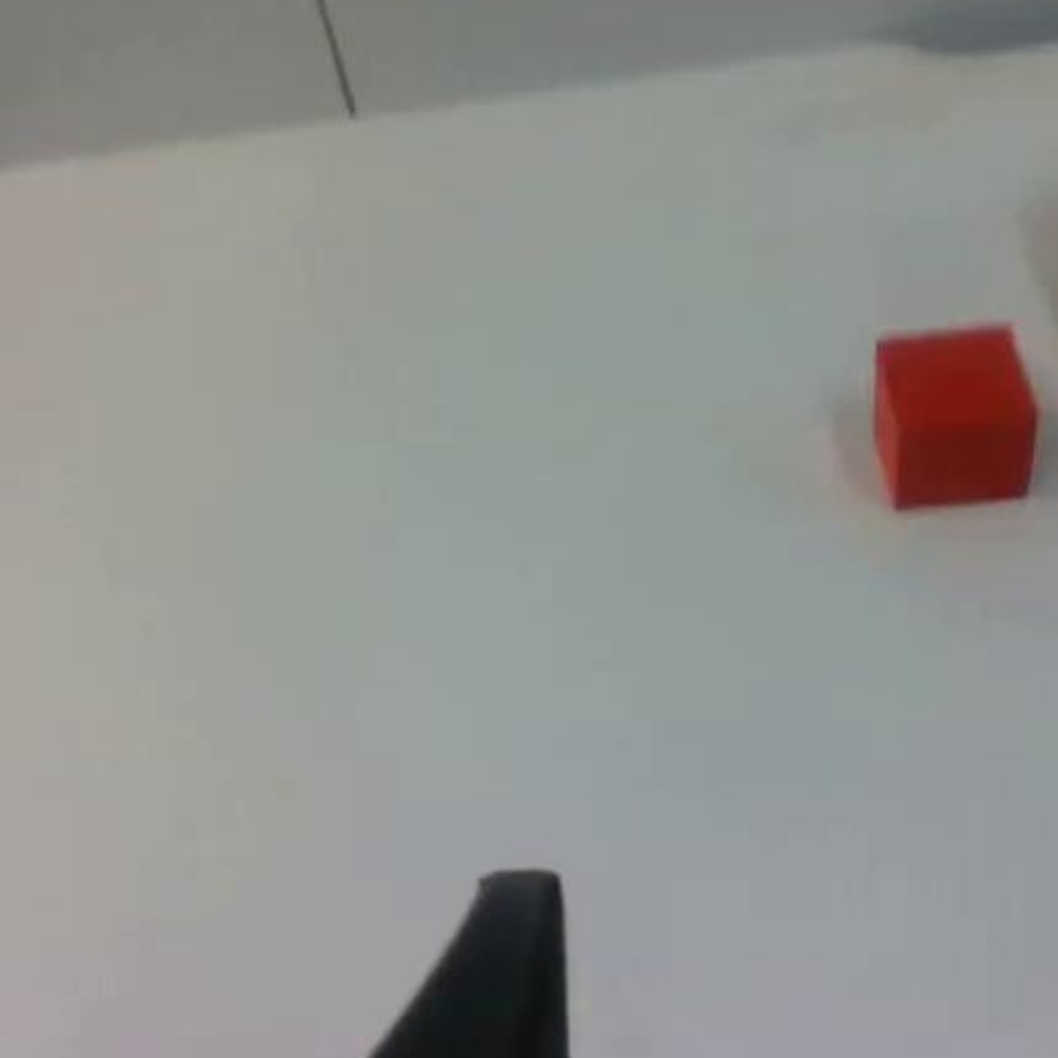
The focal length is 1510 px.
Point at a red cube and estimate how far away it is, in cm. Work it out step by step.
Pixel: (955, 405)
Endpoints: (947, 332), (964, 501)
Apparent size = √((964 − 947)² + (501 − 332)²) = 170 px
True size ≈ 6.2 cm
Depth = focal length × true size ÷ apparent size = 1510 × 6.2 ÷ 170 = 55.1 cm
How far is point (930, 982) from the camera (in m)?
0.439
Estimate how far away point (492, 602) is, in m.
0.558
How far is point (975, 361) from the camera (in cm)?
54.6
